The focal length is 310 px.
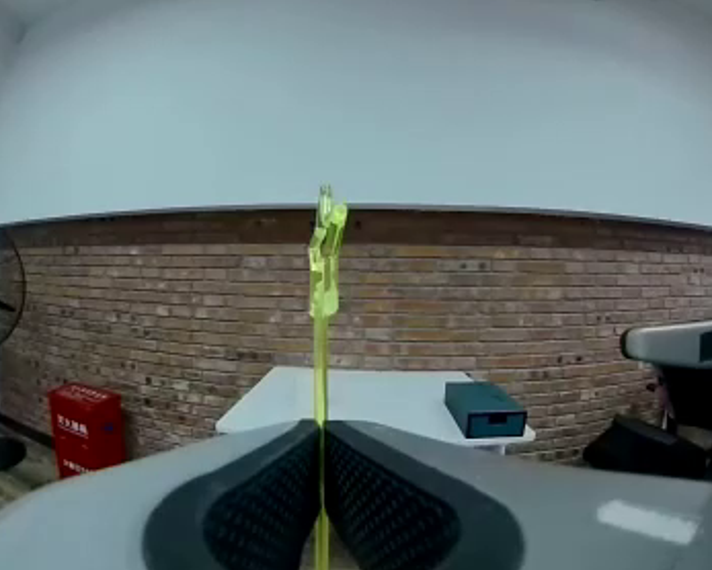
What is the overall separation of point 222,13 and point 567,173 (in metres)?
1.793

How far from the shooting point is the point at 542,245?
1.300m

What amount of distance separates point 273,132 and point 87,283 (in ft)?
4.190

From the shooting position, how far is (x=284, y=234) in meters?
1.296

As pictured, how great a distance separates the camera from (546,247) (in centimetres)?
130.0

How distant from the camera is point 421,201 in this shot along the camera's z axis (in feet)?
3.808

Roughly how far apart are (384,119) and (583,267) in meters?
1.109

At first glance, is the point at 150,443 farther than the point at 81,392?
Yes

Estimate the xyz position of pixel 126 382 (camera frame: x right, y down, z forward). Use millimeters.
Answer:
(-1156, 514, 1286)

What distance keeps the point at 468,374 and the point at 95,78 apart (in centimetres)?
245.8

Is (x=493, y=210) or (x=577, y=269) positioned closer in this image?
(x=493, y=210)

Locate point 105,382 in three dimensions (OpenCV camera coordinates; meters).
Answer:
(-1.305, 0.535, 1.286)

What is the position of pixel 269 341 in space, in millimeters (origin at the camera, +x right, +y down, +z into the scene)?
(-369, 247, 1289)

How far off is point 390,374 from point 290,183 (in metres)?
0.873

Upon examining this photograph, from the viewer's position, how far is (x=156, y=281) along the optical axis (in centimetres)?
129.1

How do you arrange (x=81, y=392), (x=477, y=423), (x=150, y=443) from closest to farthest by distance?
(x=477, y=423)
(x=81, y=392)
(x=150, y=443)

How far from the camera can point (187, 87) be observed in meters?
1.159

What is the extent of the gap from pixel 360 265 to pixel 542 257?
0.816 metres

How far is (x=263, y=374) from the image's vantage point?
4.224ft

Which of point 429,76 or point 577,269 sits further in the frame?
point 577,269

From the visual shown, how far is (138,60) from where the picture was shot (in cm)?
115.8

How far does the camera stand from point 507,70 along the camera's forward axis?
115.1 cm

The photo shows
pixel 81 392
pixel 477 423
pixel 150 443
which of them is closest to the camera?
pixel 477 423
